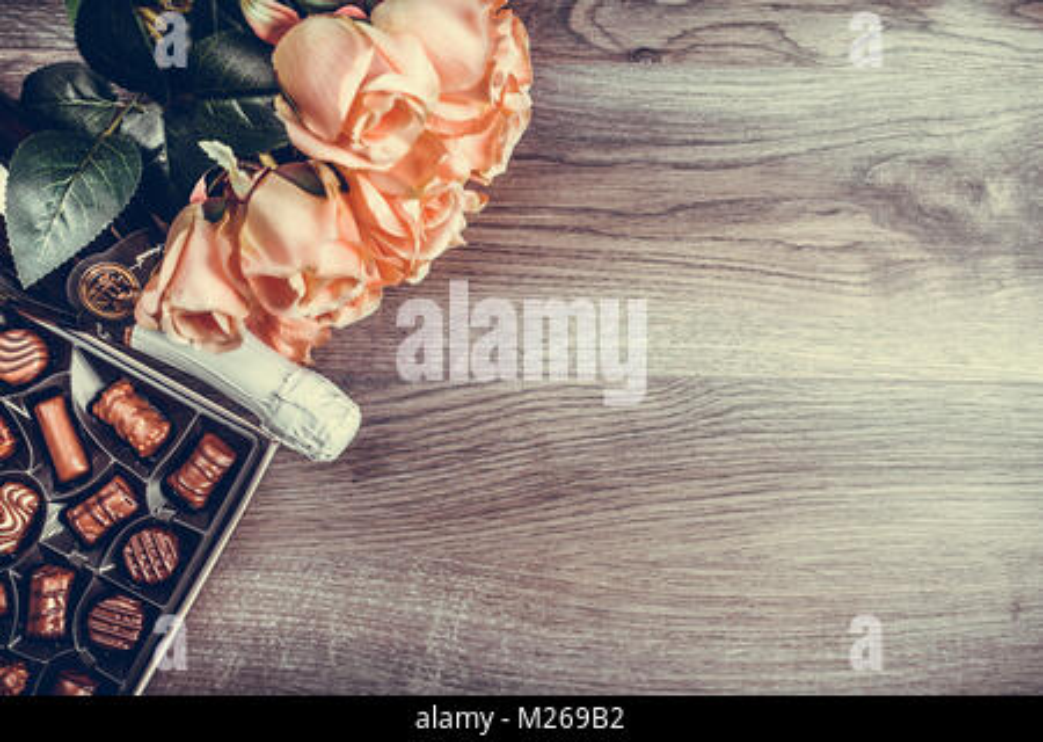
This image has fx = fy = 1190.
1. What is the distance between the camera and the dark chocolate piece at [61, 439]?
Approximately 55 cm
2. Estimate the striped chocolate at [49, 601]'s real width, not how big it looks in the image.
Approximately 2 cm
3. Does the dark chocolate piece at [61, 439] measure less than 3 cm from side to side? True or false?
True
